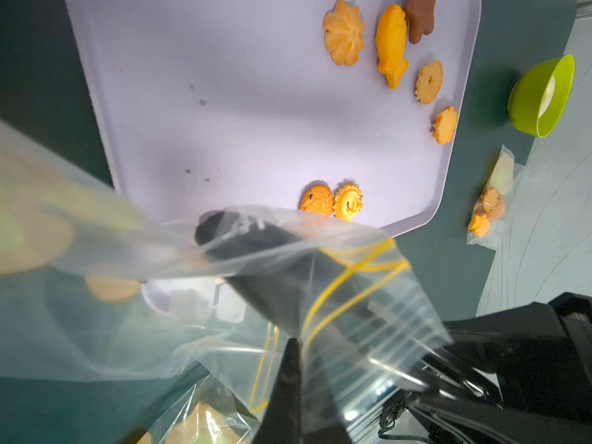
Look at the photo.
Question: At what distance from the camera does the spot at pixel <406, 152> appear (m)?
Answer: About 0.301 metres.

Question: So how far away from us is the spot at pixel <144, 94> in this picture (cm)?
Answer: About 15.2 centimetres.

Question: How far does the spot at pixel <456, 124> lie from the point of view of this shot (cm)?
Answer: About 31.6 centimetres.

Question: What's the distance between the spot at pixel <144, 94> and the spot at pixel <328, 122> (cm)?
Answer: About 14.5 centimetres.

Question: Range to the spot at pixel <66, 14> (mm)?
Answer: About 126 millimetres.

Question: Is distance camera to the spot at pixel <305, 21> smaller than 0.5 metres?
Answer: Yes.

